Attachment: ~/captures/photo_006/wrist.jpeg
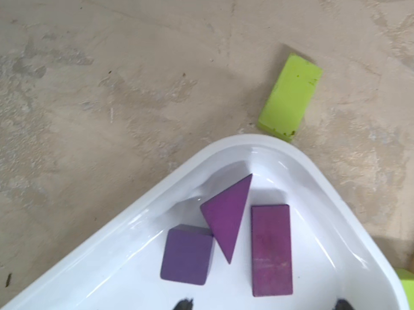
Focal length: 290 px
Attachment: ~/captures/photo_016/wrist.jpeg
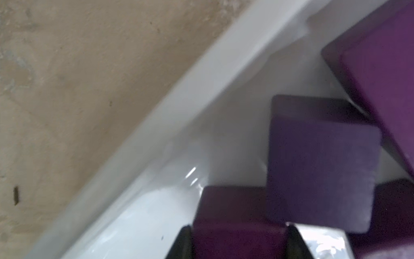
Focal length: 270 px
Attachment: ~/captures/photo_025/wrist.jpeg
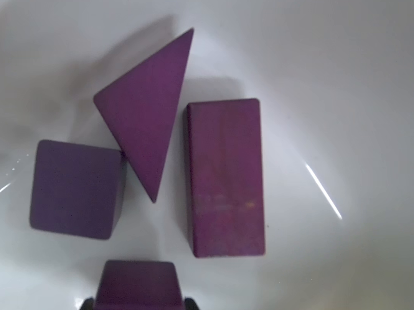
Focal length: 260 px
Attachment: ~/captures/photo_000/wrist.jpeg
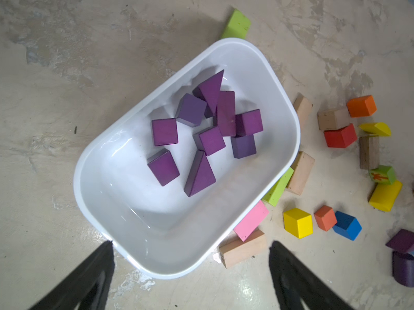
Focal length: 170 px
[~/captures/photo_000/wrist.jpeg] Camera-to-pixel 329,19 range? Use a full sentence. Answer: The scene depth at pixel 329,19 is 12.0 inches.
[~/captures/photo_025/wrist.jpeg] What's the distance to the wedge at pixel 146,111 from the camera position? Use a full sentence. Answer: The wedge at pixel 146,111 lies at roughly 3.3 inches from the camera.
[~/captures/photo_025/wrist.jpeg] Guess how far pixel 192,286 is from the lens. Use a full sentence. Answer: The distance from the camera to pixel 192,286 is 4.6 inches.
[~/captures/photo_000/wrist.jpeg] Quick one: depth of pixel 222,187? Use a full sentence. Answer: The camera sees pixel 222,187 at a depth of 10.0 inches.
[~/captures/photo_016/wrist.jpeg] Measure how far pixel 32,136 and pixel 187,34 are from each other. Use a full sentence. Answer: The 3D distance between pixel 32,136 and pixel 187,34 comes to 3.4 inches.
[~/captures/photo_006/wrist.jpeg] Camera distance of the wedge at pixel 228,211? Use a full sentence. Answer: The wedge at pixel 228,211 lies at roughly 7.5 inches from the camera.
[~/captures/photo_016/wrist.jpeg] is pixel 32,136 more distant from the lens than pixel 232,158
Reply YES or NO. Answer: YES
